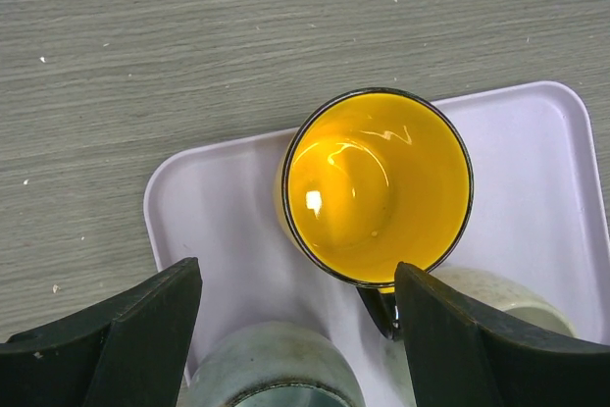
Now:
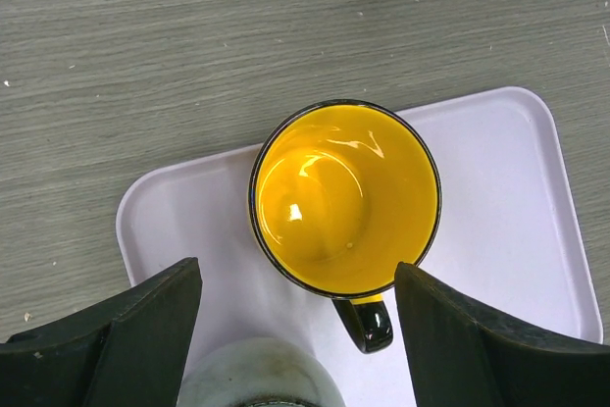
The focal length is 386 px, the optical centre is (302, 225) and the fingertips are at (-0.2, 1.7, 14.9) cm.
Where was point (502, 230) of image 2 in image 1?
[529, 228]
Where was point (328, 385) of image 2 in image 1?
[345, 371]
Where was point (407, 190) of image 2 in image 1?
[437, 181]
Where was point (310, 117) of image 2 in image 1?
[344, 104]
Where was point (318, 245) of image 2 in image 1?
[343, 233]
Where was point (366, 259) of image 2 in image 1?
[391, 248]
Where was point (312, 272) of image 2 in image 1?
[337, 259]
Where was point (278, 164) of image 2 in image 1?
[305, 151]
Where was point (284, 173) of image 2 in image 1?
[311, 160]
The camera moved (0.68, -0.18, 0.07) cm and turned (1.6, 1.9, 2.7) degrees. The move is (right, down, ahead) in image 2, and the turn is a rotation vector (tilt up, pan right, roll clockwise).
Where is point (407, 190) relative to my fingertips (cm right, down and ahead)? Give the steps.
Match in image 1: (437, 181)
Lens distortion: small
Without the rotation = (437, 181) rotated by (-1.6, -1.9, -2.7) degrees = (420, 186)
Parallax in x = 420 − 407 = 13 px
Pixels from centre = 420 − 302 = 118 px
Depth = (focal length × move right − pixels from centre × move ahead) ÷ parallax = (386 × 0.68 − 118 × 0.07) ÷ 13 = (262.48 − 8.26) ÷ 13 = 254.22 ÷ 13 = 19.6 cm
Right of the camera = (x − centre x) × depth ÷ focal length = (407 − 302) × 19.6 ÷ 386 = 5.3 cm
Down from the camera = (y − centre y) × depth ÷ focal length = (190 − 225) × 19.6 ÷ 386 = -1.8 cm
From the fingertips = (right, down, depth) − fingertips = (5.3, -1.8, 19.6) − (-0.2, 1.7, 14.9) = (5.5, -3.5, 4.7) cm
Between the fingers? no
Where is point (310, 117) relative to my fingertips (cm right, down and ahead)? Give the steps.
Match in image 1: (344, 104)
Lens distortion: small
Without the rotation = (344, 104) rotated by (-1.6, -1.9, -2.7) degrees = (325, 115)
Parallax in x = 325 − 310 = 15 px
Pixels from centre = 325 − 302 = 23 px
Depth = (focal length × move right − pixels from centre × move ahead) ÷ parallax = (386 × 0.68 − 23 × 0.07) ÷ 15 = (262.48 − 1.61) ÷ 15 = 260.87 ÷ 15 = 17.4 cm
Right of the camera = (x − centre x) × depth ÷ focal length = (310 − 302) × 17.4 ÷ 386 = 0.4 cm
Down from the camera = (y − centre y) × depth ÷ focal length = (117 − 225) × 17.4 ÷ 386 = -4.9 cm
From the fingertips = (right, down, depth) − fingertips = (0.4, -4.9, 17.4) − (-0.2, 1.7, 14.9) = (0.6, -6.6, 2.5) cm
Between the fingers? no
